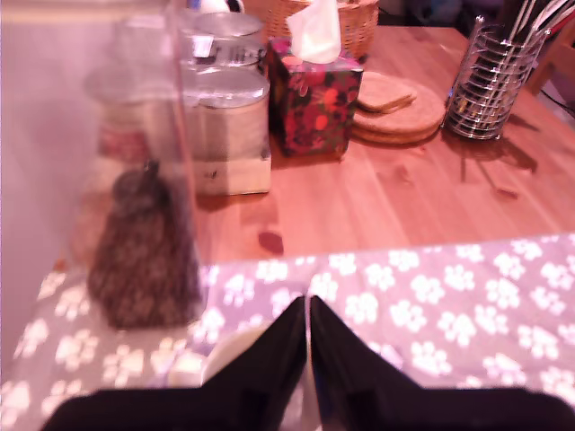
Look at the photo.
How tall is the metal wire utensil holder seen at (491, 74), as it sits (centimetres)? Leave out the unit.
14.6

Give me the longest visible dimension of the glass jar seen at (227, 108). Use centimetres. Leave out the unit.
14.5

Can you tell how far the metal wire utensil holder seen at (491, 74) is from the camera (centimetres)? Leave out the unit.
55.7

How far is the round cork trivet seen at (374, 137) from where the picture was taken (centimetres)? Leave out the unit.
59.8

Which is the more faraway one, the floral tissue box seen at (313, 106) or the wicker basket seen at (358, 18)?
wicker basket

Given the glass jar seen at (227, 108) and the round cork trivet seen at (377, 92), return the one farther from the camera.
round cork trivet

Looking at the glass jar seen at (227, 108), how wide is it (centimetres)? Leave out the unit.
8.0

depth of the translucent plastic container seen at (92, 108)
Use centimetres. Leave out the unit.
20.6

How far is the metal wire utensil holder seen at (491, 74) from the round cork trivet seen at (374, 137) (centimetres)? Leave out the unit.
17.5

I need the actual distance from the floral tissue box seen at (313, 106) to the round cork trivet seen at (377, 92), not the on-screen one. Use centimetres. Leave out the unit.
16.0

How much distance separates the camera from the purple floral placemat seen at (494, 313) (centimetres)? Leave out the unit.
38.5

